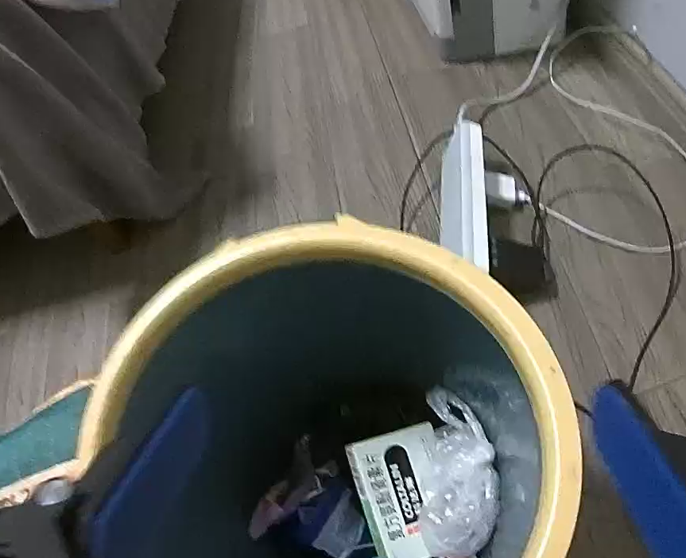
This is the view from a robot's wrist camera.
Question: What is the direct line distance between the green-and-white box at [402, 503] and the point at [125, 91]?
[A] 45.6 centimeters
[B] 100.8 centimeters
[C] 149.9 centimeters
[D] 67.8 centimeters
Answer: D

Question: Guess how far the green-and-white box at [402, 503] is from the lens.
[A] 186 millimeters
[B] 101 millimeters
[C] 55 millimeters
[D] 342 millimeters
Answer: D

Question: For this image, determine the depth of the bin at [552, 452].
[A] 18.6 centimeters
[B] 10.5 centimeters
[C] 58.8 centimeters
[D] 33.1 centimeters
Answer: A

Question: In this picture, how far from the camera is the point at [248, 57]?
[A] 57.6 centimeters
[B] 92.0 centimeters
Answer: B

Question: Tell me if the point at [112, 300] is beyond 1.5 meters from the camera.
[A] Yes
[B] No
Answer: B

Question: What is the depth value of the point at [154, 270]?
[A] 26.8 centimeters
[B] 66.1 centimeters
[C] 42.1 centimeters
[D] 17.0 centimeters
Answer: B

